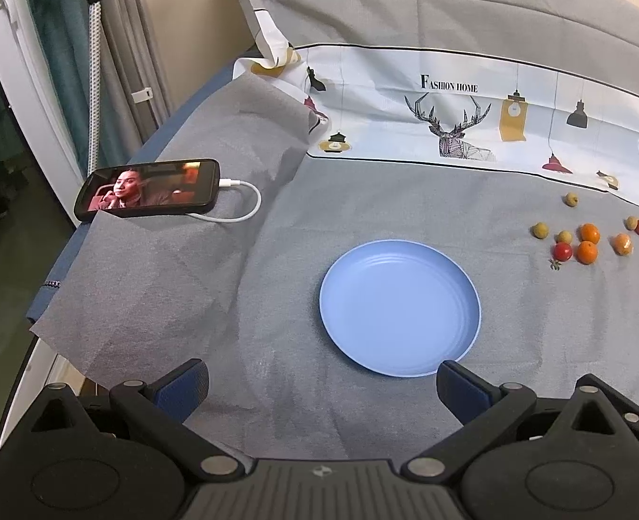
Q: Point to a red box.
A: No red box in this image.
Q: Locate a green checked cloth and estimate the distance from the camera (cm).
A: Not in the image.
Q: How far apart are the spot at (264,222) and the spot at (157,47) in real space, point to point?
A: 77.9cm.
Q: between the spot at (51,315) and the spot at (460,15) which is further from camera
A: The spot at (460,15).
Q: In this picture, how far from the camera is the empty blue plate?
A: 42.5cm.
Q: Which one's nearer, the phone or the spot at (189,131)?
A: The phone.
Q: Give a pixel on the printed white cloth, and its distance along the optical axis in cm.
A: (477,117), 65.4cm
